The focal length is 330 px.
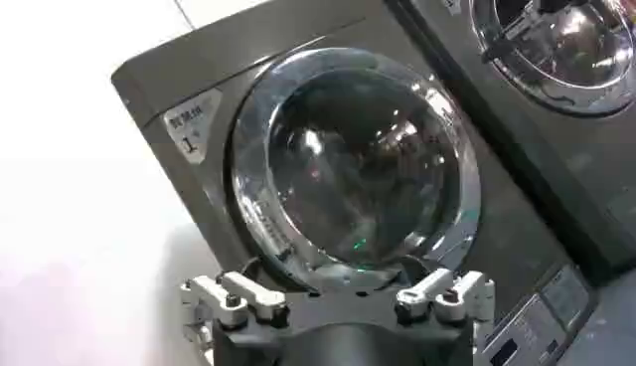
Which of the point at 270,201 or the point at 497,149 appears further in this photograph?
the point at 497,149

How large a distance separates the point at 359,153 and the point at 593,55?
2.670 feet

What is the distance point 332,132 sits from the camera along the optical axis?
2.420 ft

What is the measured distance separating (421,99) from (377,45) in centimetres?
19.4

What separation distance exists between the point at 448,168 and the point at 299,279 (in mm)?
399

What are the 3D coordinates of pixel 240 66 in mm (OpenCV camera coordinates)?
(-163, -253, 685)

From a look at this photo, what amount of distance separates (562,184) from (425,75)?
430 millimetres

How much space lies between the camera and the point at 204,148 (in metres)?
0.628

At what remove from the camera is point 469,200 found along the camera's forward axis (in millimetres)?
689

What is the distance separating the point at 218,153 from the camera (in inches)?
24.77

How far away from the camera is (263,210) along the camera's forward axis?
0.596 metres

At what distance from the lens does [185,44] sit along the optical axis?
2.200 feet

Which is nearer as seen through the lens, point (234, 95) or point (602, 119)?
point (234, 95)

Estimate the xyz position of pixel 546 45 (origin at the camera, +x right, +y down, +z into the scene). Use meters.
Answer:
(0.664, -0.415, 0.951)

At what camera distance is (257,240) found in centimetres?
58.1

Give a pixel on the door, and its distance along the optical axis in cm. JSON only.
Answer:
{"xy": [358, 164], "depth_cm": 74.7}

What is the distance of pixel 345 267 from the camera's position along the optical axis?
1.958 feet

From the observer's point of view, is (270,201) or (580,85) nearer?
(270,201)
